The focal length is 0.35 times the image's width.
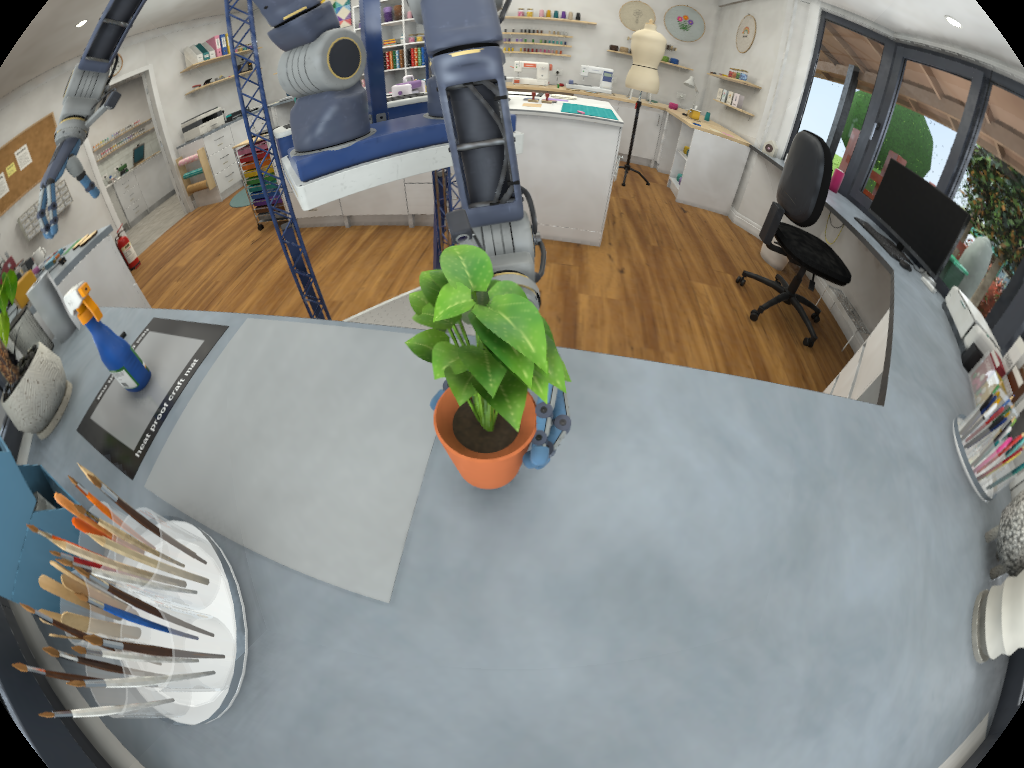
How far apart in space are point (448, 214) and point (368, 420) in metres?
0.242

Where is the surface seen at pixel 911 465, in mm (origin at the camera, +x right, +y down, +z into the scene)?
(714, 146, 350)

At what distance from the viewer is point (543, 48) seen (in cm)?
290.2

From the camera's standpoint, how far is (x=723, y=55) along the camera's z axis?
2260mm

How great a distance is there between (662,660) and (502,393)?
0.953ft

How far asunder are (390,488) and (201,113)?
5.568 meters

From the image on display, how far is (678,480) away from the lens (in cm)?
35.9

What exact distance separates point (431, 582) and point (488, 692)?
0.374ft

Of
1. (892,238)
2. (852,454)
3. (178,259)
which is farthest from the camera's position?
(178,259)

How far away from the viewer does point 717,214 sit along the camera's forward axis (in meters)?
2.696

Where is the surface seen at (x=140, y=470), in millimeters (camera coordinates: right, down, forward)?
(-532, 124, 313)

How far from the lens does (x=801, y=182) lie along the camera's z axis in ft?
3.761

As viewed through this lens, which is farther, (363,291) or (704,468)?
(363,291)

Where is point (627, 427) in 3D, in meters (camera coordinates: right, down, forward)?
(0.133, 0.050, 0.400)

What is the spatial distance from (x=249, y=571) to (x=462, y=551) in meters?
0.231

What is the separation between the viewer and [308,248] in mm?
2050

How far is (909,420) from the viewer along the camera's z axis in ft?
1.346

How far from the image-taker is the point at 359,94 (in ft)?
1.381

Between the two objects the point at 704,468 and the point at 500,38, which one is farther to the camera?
the point at 704,468

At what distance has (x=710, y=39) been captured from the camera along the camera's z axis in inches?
92.09

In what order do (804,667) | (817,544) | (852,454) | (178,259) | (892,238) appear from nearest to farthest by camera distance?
(804,667) < (817,544) < (852,454) < (892,238) < (178,259)

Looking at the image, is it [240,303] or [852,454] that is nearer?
[852,454]

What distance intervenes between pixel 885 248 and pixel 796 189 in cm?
61.3
